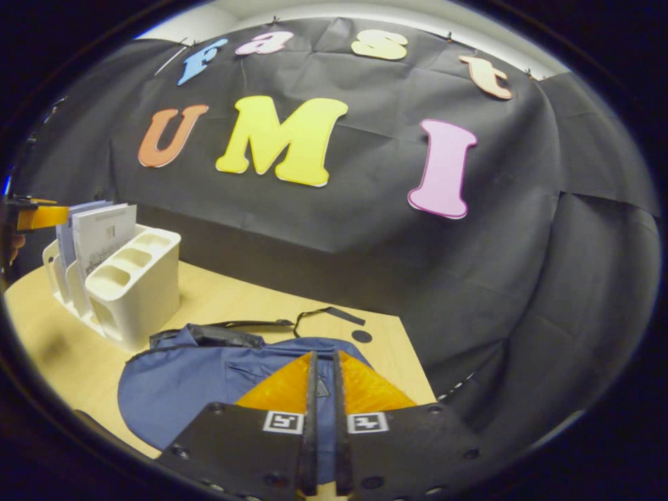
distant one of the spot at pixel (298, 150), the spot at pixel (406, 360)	spot at pixel (298, 150)
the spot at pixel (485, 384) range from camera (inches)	20.5
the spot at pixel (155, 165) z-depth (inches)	23.5
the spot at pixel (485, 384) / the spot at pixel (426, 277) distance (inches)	20.0
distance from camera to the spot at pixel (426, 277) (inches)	23.9
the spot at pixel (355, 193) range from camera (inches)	22.4
